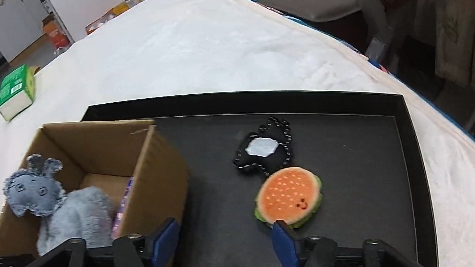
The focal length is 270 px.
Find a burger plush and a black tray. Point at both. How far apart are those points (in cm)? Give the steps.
Burger plush: at (288, 198), depth ≈ 22.1 cm
Black tray: at (409, 153), depth ≈ 23.0 cm
Offset across the image ≈ 14.2 cm
Depth offset = 23.0 - 22.1 = 0.9 cm
Total distance = √(offset across the image² + depth offset²) = √(14.2² + 0.9²) = 14.2 cm
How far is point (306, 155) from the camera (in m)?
0.271
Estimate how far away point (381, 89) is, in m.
0.295
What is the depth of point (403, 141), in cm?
24.6
